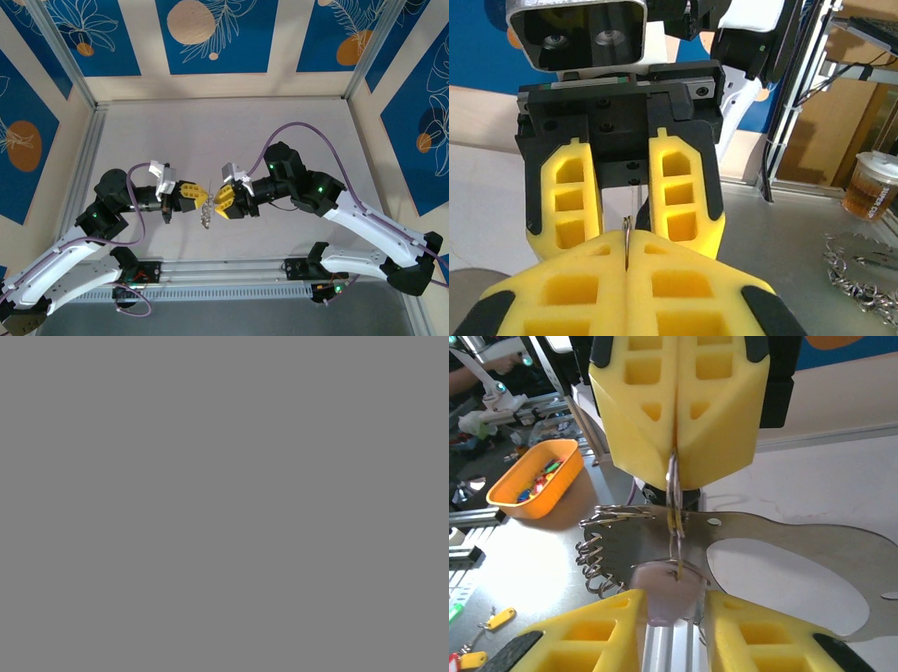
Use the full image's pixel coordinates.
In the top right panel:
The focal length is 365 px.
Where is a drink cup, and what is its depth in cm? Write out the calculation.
Location: (877, 183)
Endpoints: (866, 219), (887, 154)
Apparent size = sqrt((887 - 866)**2 + (219 - 154)**2) = 68 px
Real size ~ 14.5 cm
Depth = focal length * real size / apparent size = 365 * 14.5 / 68 = 77.8 cm
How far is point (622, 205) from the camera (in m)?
0.692
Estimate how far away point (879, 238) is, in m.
0.710
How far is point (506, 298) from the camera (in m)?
0.062
